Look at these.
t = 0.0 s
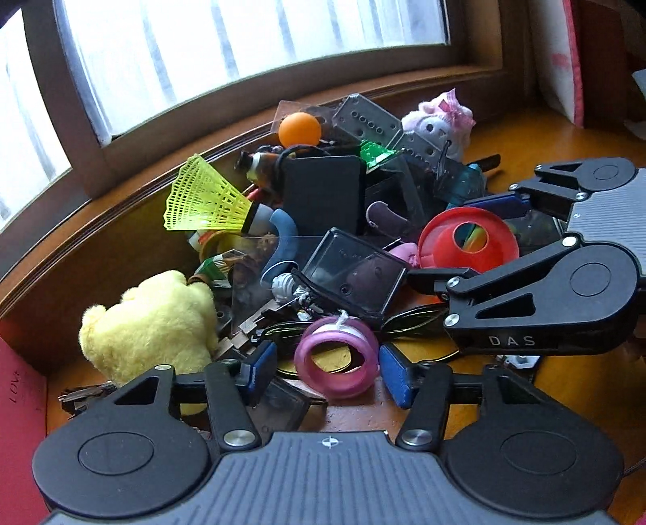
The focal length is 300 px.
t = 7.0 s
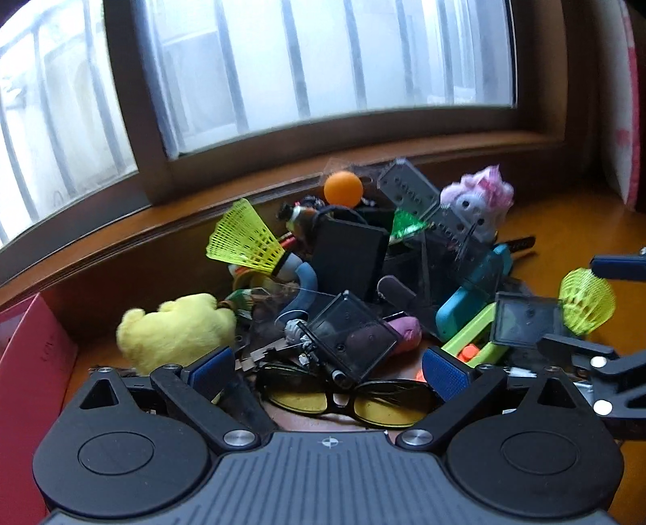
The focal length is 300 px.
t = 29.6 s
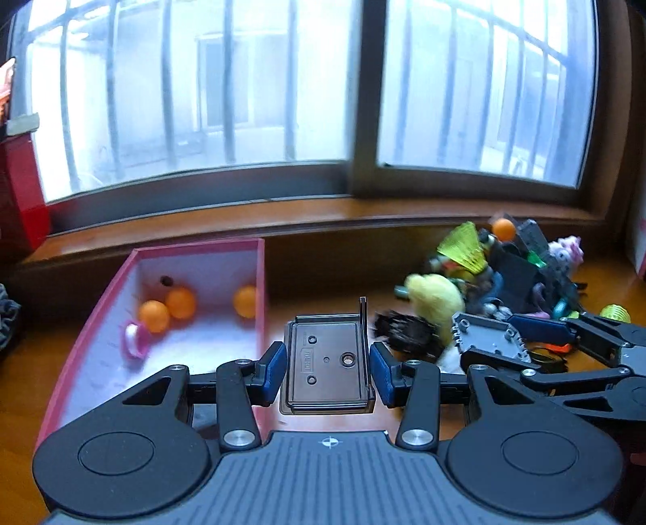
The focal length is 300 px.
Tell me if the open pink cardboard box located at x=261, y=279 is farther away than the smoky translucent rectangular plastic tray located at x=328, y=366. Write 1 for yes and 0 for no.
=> 1
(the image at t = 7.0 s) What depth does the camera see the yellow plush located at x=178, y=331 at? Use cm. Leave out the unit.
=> 19.6
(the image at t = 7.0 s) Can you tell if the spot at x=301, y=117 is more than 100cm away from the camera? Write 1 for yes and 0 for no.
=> 0
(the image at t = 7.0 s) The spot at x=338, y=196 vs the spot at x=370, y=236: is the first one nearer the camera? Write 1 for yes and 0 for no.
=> 0
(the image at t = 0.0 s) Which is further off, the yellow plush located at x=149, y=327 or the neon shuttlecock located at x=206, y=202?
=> neon shuttlecock
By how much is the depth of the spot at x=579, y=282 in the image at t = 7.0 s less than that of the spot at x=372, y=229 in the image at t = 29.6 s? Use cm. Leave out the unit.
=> 21.0
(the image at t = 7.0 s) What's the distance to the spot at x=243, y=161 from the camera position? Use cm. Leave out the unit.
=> 37.0
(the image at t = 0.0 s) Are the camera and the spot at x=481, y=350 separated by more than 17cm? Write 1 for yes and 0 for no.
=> 0
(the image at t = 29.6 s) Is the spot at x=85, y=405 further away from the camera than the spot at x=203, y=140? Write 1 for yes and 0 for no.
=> 0
